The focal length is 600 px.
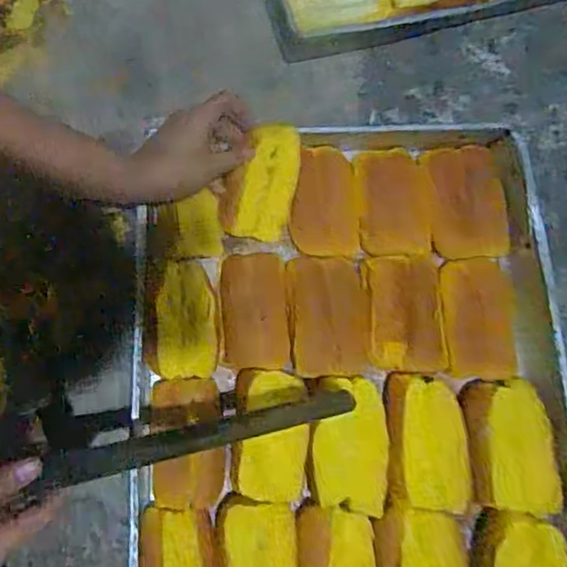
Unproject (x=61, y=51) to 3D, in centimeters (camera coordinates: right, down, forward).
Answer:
(-26.7, -28.0, 65.0)

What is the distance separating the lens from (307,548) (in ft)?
2.012

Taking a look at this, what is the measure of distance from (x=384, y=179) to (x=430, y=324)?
0.509 ft

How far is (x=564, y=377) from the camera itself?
645mm

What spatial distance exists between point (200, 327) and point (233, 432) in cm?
12.2

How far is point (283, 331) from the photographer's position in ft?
2.121

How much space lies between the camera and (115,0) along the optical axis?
2.215 feet

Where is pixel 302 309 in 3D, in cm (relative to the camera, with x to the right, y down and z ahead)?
(1.0, 2.1, 64.8)

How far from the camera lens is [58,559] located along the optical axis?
1.891 feet

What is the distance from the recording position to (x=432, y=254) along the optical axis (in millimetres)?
673

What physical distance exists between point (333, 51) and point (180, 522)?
52.6 centimetres

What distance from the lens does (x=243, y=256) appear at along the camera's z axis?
2.101ft

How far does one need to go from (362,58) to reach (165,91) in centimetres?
23.2

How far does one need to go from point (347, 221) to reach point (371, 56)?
8.22 inches

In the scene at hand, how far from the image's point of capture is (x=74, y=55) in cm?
65.5

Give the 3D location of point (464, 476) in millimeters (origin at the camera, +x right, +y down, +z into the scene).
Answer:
(150, 166, 630)

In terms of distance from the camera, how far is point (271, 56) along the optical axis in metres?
0.686

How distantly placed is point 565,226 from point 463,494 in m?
0.302
